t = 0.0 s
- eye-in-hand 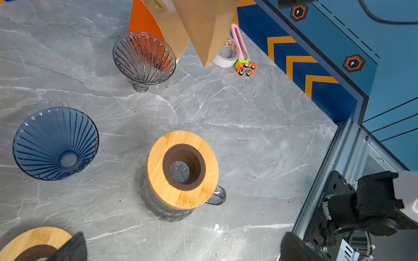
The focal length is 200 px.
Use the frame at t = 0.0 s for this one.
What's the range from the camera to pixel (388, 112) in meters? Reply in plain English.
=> I'd estimate 0.61 m.
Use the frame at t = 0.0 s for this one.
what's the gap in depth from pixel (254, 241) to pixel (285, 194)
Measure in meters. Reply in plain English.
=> It's 0.07 m deeper.
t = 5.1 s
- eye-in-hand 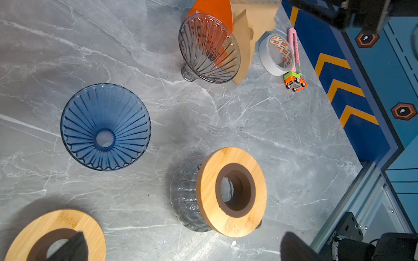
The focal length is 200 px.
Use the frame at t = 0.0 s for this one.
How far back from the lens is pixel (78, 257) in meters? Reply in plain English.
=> It's roughly 0.08 m from the lens.
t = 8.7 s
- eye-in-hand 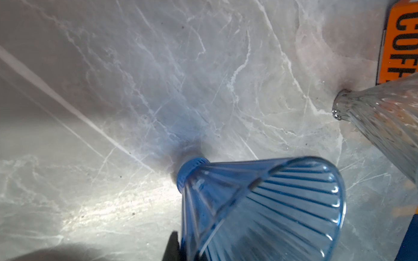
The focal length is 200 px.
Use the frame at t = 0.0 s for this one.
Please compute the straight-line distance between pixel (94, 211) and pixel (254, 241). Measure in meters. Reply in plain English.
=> That's roughly 0.28 m.
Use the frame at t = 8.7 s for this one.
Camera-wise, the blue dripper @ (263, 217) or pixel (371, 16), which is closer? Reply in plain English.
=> The blue dripper @ (263, 217) is closest.
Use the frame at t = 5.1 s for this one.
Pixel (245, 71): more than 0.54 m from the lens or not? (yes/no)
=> no
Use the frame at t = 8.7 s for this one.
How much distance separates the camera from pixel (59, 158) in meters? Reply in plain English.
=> Its depth is about 0.11 m.
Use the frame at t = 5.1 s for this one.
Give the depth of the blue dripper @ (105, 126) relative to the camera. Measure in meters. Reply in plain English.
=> Roughly 0.28 m.
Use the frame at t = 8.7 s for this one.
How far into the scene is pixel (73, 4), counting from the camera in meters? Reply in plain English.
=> I'd say 0.09 m.
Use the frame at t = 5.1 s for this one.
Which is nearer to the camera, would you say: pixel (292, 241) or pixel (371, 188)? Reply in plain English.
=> It looks like pixel (292, 241) is nearer.
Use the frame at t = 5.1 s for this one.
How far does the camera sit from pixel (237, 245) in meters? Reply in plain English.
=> Estimated at 0.36 m.
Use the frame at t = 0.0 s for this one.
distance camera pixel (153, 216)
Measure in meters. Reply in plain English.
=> Close to 0.32 m.
